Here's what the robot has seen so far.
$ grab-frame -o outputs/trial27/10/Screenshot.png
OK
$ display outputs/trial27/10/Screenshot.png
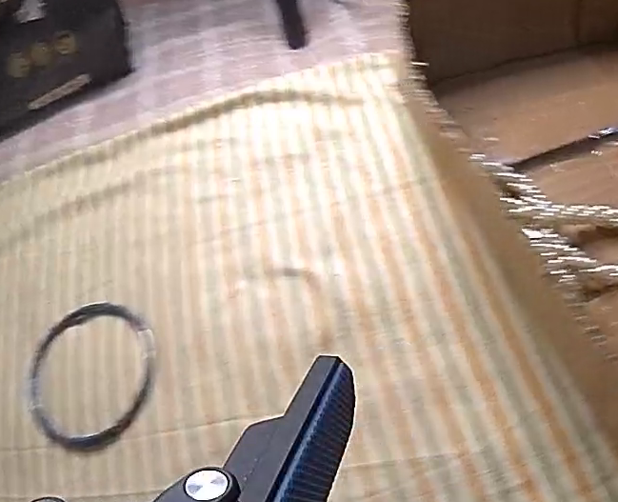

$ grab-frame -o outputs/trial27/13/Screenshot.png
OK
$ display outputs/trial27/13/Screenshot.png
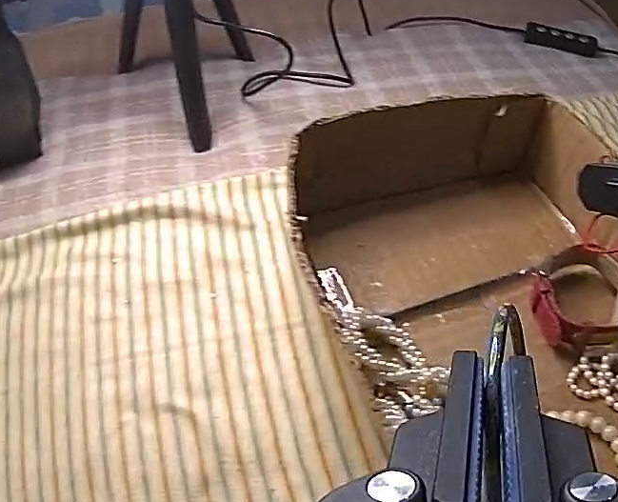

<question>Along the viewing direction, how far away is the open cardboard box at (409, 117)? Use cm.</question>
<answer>The range from the camera to the open cardboard box at (409, 117) is 31.5 centimeters.</answer>
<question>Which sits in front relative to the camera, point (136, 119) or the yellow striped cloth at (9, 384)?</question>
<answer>In the comparison between point (136, 119) and the yellow striped cloth at (9, 384), the closer to the camera is the yellow striped cloth at (9, 384).</answer>
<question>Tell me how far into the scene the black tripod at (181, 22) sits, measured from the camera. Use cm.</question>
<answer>Measured from the camera, the black tripod at (181, 22) is 36.3 centimeters away.</answer>
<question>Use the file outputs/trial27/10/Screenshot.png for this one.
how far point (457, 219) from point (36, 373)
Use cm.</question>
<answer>The 3D distance between point (457, 219) and point (36, 373) comes to 22.2 centimeters.</answer>
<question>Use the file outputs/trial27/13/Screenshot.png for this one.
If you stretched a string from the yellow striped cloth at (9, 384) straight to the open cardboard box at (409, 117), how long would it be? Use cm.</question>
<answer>The distance of the yellow striped cloth at (9, 384) from the open cardboard box at (409, 117) is about 26.4 centimeters.</answer>
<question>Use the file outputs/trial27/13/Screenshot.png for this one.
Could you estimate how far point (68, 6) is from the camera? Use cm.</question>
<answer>The z-distance from the camera to point (68, 6) is 55.7 centimeters.</answer>
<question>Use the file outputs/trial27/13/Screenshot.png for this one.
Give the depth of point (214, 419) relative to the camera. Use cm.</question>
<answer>The range from the camera to point (214, 419) is 26.7 centimeters.</answer>
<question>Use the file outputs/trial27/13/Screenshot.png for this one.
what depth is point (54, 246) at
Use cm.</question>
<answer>Point (54, 246) lies at roughly 33.4 centimeters from the camera.</answer>
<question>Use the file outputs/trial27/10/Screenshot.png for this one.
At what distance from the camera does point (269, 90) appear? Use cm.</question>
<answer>Point (269, 90) is at a depth of 34.2 centimeters.</answer>
